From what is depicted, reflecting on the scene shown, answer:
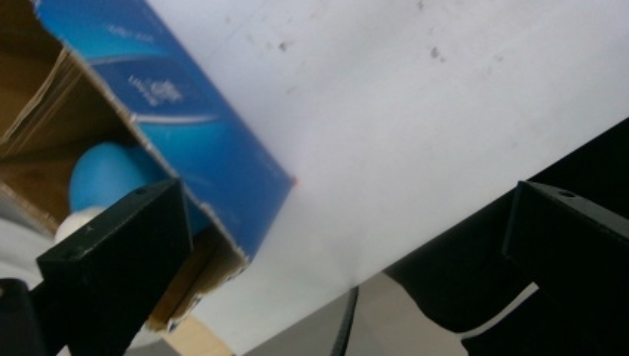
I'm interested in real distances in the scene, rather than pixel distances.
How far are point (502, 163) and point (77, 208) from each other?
0.361 m

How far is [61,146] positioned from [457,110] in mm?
342

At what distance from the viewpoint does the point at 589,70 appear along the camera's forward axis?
29.7 centimetres

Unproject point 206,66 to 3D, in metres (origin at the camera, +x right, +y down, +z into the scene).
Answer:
(-0.108, -0.113, 0.321)

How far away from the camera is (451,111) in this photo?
31.7cm

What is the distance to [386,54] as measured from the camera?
306 millimetres

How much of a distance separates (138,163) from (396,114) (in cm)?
23.4

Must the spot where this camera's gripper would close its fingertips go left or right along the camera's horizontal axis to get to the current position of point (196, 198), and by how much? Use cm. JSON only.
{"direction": "left", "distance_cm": 7.7}

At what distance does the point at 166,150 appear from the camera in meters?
0.186

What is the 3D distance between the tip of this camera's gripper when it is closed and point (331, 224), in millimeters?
253

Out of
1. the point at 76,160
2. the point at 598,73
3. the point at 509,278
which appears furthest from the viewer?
the point at 509,278

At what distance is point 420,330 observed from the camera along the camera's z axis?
113.9 centimetres

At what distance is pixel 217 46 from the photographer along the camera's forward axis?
1.034ft

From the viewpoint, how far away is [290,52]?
312 mm

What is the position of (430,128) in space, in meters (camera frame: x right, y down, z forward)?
(0.117, -0.050, 0.323)

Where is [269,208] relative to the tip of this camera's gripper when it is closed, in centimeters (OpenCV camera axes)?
(-4.6, 1.7, 14.5)

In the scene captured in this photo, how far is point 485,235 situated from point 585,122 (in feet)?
0.714

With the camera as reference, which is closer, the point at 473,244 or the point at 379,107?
the point at 379,107

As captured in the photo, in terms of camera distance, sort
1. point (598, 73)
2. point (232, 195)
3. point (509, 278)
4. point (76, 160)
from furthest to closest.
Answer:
point (509, 278) → point (598, 73) → point (76, 160) → point (232, 195)

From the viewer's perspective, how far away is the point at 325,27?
30.3cm

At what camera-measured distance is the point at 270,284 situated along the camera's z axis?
0.392 meters

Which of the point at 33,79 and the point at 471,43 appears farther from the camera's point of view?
the point at 471,43

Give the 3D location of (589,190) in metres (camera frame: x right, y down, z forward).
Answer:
(0.327, 0.014, 0.381)

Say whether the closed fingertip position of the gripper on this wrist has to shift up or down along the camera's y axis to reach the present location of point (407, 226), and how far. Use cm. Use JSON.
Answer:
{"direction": "down", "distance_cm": 4.5}

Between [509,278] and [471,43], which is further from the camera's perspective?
[509,278]

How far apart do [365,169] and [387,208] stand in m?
0.050

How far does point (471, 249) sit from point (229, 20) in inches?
17.42
